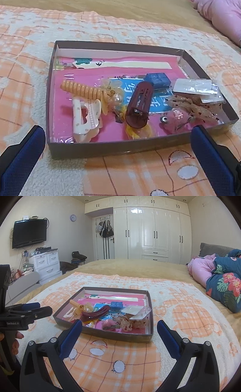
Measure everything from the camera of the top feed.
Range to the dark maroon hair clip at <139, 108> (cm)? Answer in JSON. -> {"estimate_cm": 24.7}
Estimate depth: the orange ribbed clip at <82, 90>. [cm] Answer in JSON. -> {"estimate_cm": 23.7}
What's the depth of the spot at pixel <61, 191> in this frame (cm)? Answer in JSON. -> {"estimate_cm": 16.8}
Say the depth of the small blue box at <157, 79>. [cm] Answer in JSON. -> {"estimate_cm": 31.6}
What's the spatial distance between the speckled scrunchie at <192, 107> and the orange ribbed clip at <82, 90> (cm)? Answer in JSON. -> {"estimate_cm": 17.9}
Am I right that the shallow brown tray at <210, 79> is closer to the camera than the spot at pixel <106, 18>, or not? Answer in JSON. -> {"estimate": true}
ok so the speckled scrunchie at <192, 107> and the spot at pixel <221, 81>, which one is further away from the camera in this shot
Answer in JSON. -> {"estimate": "spot at pixel <221, 81>"}
